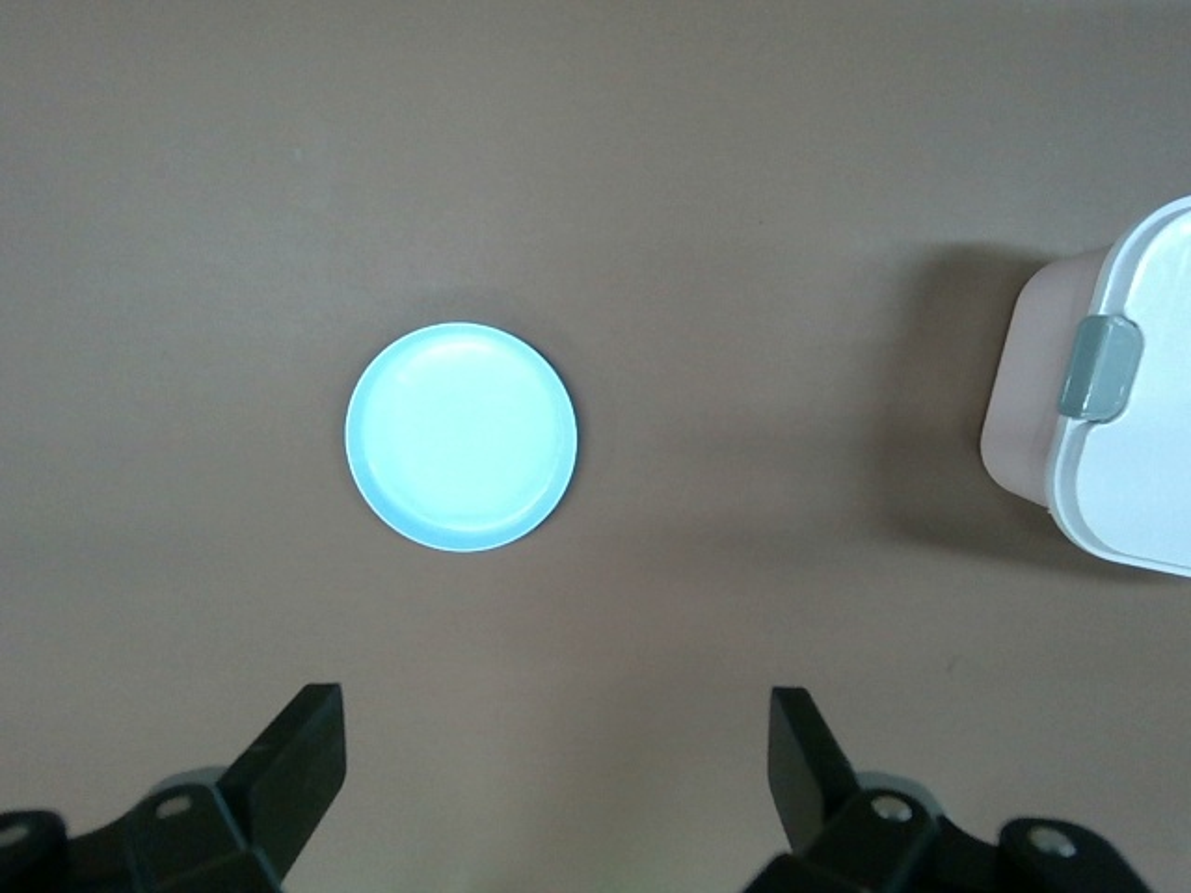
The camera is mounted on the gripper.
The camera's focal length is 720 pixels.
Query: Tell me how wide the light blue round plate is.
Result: 18.6cm
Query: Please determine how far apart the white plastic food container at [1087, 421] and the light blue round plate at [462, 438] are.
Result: 44.7cm
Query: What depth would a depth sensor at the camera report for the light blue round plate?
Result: 59.4cm
